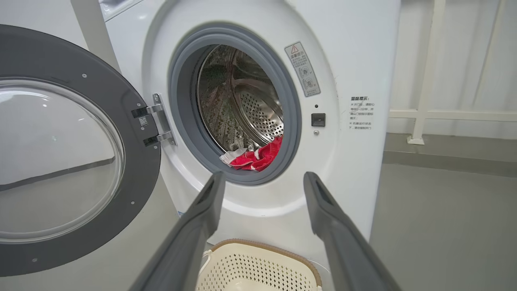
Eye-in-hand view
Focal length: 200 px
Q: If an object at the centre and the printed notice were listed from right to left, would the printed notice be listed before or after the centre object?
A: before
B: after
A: A
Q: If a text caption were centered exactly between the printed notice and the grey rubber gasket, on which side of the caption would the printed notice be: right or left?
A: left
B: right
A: B
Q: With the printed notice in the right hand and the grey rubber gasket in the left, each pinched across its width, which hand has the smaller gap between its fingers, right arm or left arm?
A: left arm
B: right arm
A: B
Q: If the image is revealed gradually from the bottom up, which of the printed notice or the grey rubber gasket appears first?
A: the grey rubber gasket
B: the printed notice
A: B
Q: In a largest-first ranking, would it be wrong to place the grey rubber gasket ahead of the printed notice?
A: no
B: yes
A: A
